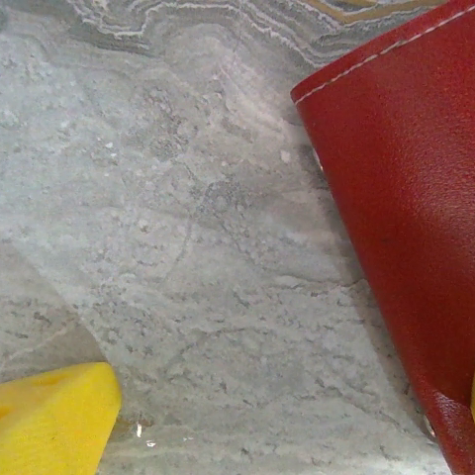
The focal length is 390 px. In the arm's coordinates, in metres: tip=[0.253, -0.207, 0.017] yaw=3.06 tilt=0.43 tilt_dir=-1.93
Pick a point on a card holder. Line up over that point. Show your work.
Card holder: at (458, 198)
Where the gripper would land: (287, 376)
Error right in the image: about 0.035 m
Error up in the image: about 0.043 m
Image right, in the arm's axes = (cos(yaw), sin(yaw)) = (cos(3.06), sin(3.06)) = (-0.997, 0.082)
Image up, in the arm's axes = (-sin(yaw), cos(yaw)) = (-0.082, -0.997)
Move = error right * image right + error up * image up = 0.035 * (-0.997, 0.082) + 0.043 * (-0.082, -0.997) = (-0.038, -0.040) m
Target = tip + move = (0.253, -0.207) + (-0.038, -0.040) = (0.215, -0.247) m
Distance to move = sqrt((-0.038)^2 + (-0.040)^2) = 0.055 m
Already lined up (within 0.02 m)? 0.055 >= 0.02, so no
